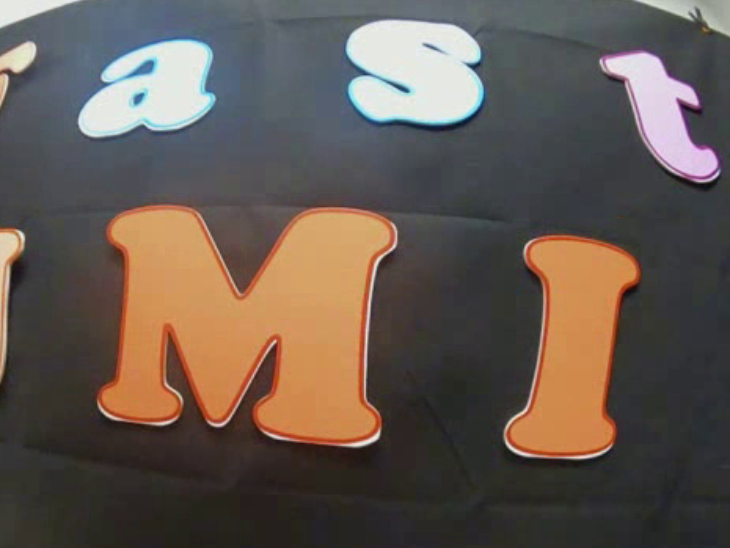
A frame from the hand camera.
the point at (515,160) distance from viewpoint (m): 0.607
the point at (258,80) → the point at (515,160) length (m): 0.353
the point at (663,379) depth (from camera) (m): 0.572
